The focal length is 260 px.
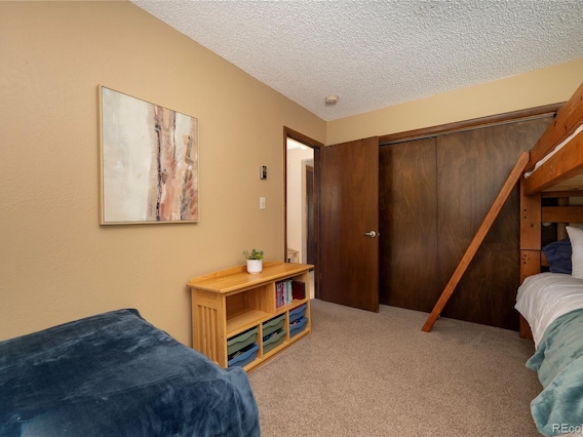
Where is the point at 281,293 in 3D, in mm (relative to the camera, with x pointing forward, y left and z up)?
(2222, 83, -645)

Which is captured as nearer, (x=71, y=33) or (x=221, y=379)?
(x=221, y=379)

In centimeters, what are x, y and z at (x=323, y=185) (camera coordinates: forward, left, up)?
(338, -42, 43)

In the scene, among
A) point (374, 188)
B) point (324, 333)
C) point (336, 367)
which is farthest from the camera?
point (374, 188)

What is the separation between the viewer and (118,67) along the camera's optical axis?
59.3 inches

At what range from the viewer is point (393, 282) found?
3151 millimetres

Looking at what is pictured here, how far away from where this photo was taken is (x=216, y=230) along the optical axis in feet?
6.78

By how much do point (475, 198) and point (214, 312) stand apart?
105 inches

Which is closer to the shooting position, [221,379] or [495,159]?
[221,379]

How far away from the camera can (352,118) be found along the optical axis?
3343 mm

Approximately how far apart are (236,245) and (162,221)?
0.70m

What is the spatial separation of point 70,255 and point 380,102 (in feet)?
10.1

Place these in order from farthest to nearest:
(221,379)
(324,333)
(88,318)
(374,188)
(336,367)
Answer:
1. (374,188)
2. (324,333)
3. (336,367)
4. (88,318)
5. (221,379)

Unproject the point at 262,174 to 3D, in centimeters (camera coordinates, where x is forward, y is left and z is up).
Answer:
(249, 28, 42)

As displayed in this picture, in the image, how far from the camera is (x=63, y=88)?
1.30 metres

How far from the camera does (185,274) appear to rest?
184 centimetres

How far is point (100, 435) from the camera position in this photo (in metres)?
0.59

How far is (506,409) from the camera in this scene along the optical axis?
55.3 inches

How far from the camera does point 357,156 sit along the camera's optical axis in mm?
3078

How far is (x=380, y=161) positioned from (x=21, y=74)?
10.2 feet

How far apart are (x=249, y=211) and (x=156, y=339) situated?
1.48 m

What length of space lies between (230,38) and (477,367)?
2.91 metres
